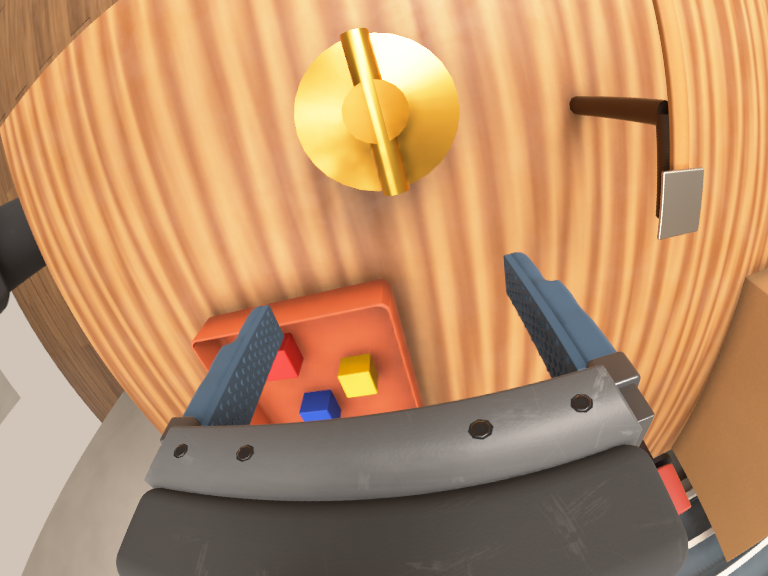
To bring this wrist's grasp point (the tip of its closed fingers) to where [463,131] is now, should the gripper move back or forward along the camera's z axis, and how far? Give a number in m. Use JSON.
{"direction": "forward", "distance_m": 0.108}

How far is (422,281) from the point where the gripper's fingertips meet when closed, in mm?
183

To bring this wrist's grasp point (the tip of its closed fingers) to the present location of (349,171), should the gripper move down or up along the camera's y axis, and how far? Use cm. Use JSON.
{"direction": "up", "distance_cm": 7.4}

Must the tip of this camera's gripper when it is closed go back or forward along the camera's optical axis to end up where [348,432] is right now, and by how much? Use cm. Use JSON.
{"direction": "back", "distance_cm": 8.9}

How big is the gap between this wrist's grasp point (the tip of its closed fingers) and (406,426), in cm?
9.4

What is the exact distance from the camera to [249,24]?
21.3 centimetres

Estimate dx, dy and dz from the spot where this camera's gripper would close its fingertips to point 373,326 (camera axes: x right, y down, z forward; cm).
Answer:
(-1.2, 3.6, 20.2)

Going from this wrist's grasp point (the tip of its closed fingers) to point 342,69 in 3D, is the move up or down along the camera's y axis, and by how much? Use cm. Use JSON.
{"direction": "up", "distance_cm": 12.6}

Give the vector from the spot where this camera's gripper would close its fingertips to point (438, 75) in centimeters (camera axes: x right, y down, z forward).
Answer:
(3.0, -12.4, 0.8)

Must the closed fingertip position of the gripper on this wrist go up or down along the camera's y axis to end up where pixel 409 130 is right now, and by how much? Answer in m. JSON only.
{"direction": "up", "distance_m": 0.094}

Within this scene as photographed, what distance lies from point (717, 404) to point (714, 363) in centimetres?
8.5

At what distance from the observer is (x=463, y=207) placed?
29.6 cm

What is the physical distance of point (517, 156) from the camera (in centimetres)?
27.0

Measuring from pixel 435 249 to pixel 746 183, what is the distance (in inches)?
18.13

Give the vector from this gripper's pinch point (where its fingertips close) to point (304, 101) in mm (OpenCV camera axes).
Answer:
(-46, -112, 16)

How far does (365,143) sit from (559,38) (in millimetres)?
217

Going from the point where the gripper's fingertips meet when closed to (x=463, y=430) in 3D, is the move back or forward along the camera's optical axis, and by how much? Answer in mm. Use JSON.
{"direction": "back", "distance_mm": 96}

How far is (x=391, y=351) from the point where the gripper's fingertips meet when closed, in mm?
228

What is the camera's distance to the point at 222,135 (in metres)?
0.262

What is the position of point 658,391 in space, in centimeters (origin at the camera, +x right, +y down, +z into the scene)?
(47.6, 17.9, 43.1)
